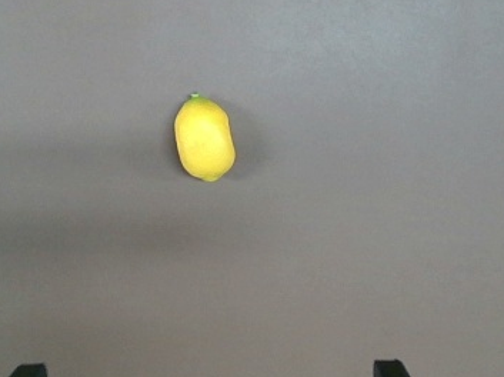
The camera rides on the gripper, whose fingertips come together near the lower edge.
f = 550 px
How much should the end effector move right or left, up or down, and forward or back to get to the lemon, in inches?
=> 1.2 to the left, 1.7 up and 15.8 forward
